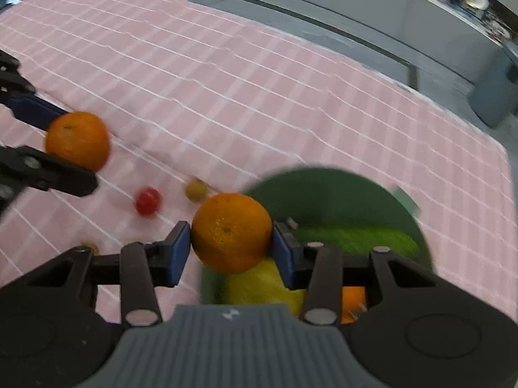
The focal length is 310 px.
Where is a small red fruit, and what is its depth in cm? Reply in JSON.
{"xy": [148, 202], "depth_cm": 28.6}
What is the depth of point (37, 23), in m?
0.503
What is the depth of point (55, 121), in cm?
15.5
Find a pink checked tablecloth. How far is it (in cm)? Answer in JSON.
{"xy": [237, 87], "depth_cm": 42.2}
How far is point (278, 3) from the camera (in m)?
1.467
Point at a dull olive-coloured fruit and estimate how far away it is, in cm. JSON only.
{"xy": [196, 189], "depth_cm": 30.2}
